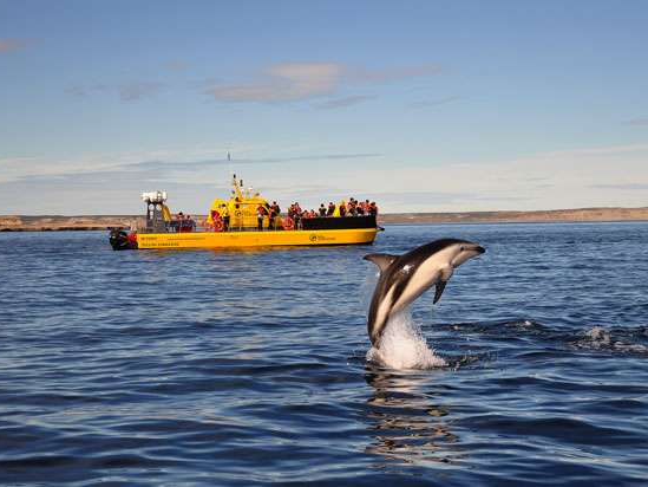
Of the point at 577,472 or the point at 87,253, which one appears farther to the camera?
the point at 87,253

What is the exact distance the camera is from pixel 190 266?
153ft

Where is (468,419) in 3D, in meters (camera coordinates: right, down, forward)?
(1.81, 2.20, 9.76)

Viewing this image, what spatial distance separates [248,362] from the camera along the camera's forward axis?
14.2m

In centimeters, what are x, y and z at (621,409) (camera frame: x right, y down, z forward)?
(394, 220, 1033)

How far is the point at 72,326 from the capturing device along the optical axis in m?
19.8

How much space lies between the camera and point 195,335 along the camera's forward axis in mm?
18077

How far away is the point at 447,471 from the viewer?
7.67m

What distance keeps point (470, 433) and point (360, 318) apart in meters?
11.8

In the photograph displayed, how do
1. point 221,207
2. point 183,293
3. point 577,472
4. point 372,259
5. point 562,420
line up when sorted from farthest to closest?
point 221,207 → point 183,293 → point 372,259 → point 562,420 → point 577,472

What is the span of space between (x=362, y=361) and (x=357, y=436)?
5.15m

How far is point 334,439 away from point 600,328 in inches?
446

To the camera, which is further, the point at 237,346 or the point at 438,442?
the point at 237,346

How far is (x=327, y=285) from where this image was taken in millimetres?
32007

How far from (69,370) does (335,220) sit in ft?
167

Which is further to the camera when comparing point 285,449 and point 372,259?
point 372,259

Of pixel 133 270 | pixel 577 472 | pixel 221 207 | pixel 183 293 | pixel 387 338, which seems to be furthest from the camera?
pixel 221 207

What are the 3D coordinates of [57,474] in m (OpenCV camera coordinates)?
(-2.67, 2.31, 7.72)

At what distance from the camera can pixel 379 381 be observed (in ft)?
40.1

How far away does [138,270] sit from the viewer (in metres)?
44.9

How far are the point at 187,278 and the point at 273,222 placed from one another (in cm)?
2801

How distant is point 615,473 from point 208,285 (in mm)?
26799

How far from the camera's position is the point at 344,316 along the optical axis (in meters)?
21.6
